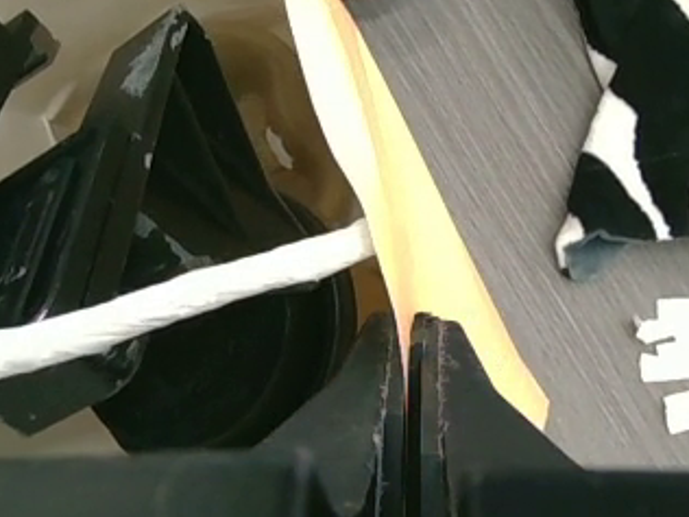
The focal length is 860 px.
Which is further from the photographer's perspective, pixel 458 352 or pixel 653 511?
pixel 458 352

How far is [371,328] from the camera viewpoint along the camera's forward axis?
0.137m

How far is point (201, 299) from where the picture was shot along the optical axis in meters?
0.130

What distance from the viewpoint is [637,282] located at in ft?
1.530

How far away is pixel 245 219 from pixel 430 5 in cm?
30.7

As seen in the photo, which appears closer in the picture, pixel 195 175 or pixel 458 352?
pixel 458 352

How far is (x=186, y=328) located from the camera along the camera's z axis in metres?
0.242

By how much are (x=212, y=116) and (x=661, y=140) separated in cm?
31.6

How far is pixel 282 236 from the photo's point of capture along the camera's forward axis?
9.07 inches

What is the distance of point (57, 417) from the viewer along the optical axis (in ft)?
0.432

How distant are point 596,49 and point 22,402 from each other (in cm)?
43.5

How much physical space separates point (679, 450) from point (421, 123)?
224mm

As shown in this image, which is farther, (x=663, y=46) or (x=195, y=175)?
(x=663, y=46)

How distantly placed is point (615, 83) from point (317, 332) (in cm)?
29.7

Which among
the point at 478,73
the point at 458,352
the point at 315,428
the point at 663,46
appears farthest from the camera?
the point at 478,73

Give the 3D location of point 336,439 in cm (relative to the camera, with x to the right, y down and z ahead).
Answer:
(-0.1, 1.9, 9.1)

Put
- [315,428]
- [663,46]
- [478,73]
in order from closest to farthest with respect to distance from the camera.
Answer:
[315,428]
[663,46]
[478,73]

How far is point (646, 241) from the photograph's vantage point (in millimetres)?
442

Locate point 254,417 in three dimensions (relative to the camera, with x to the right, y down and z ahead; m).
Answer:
(-0.024, 0.042, 0.233)

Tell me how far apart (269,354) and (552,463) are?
154mm

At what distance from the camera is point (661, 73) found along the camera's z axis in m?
0.445

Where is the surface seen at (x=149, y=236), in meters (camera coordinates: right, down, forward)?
(-0.036, -0.004, 0.164)

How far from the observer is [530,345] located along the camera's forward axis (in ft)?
1.440
